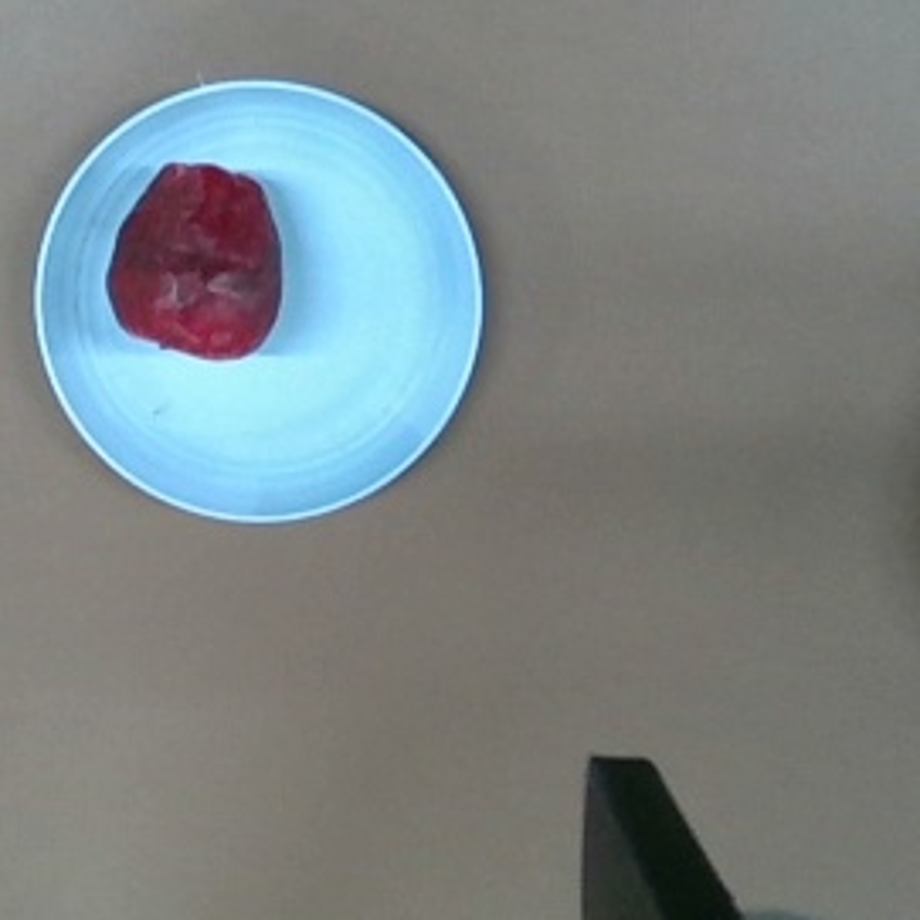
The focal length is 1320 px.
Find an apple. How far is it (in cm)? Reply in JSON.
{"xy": [201, 259], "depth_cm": 53.0}
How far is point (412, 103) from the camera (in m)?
0.59
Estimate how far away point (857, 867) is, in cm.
65.1
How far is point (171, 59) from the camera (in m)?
0.59
